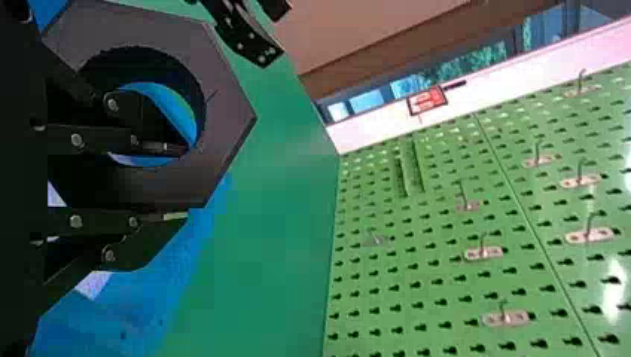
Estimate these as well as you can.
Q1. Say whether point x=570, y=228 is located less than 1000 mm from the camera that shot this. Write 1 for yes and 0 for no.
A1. 1

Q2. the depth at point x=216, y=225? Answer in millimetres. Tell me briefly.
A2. Along the camera's viewing axis, point x=216, y=225 is 530 mm out.

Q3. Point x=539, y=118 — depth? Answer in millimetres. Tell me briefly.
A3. Looking through the camera, point x=539, y=118 is about 944 mm away.

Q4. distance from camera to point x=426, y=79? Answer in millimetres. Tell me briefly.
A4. The camera depth at point x=426, y=79 is 3517 mm.

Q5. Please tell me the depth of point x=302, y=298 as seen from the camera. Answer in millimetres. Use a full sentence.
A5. In this image, the depth of point x=302, y=298 is roughly 711 mm.

